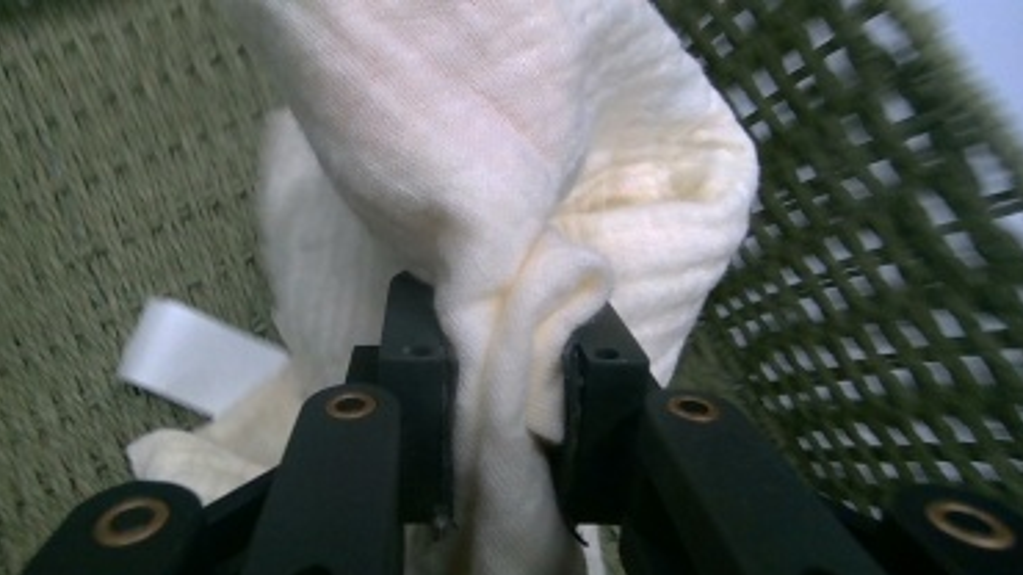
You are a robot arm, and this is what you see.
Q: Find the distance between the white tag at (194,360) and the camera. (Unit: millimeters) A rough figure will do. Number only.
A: 204
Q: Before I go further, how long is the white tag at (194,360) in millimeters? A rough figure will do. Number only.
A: 46
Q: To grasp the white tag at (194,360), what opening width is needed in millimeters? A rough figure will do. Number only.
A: 31
